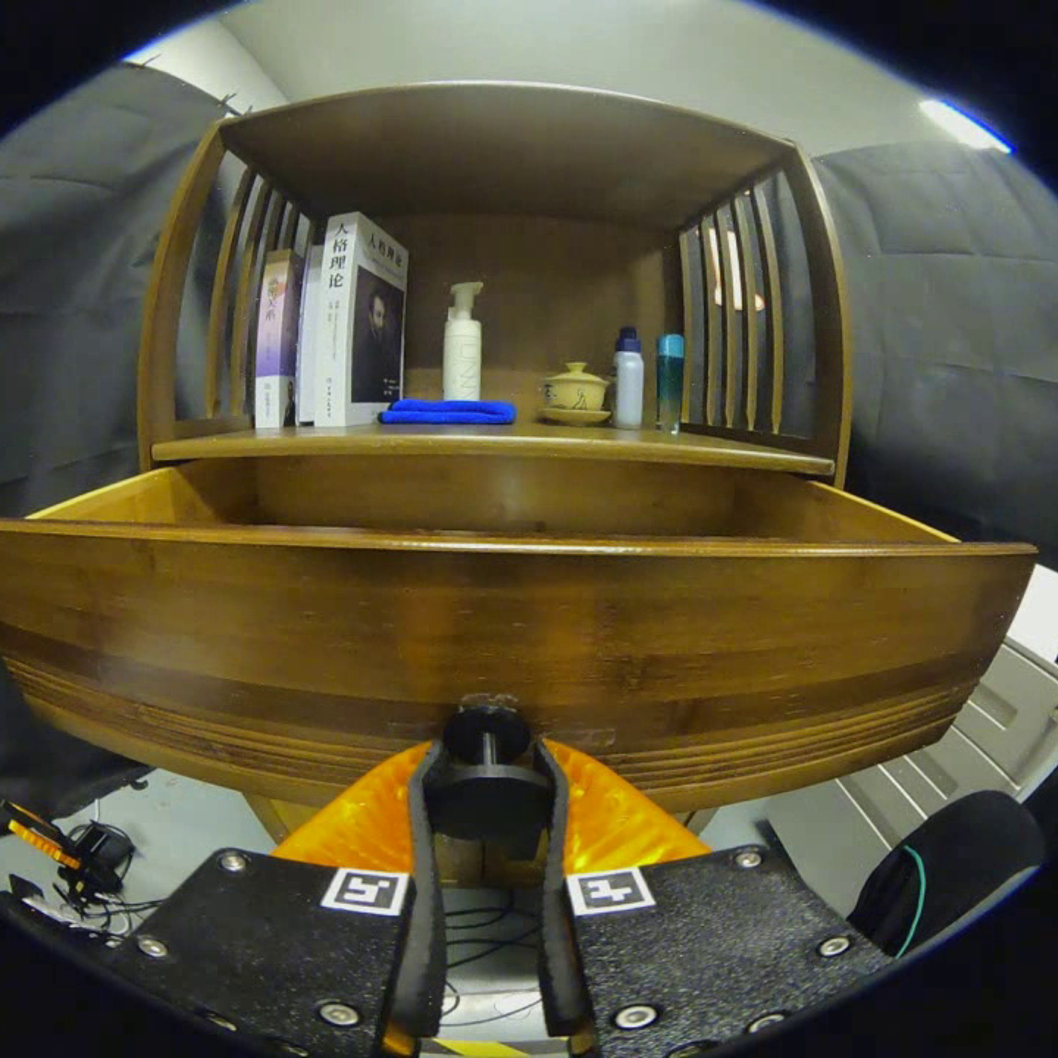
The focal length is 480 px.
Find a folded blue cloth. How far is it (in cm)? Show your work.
Position in the image: (447, 413)
Opposite edges: (385, 411), (516, 414)
Size in pixels = sqrt((516 - 385)**2 + (414 - 411)**2) = 131 px
Actual size ~ 13.9 cm
Depth = focal length * actual size / size in pixels = 480 * 13.9 / 131 = 50.9 cm
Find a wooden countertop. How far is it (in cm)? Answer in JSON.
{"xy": [241, 443], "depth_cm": 30.5}
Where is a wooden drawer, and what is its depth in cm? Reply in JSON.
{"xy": [491, 619], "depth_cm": 13.9}
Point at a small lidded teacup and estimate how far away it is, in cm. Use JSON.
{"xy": [576, 391], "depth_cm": 50.1}
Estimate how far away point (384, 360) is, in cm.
50.0
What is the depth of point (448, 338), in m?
0.50
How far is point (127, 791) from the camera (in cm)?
71.2
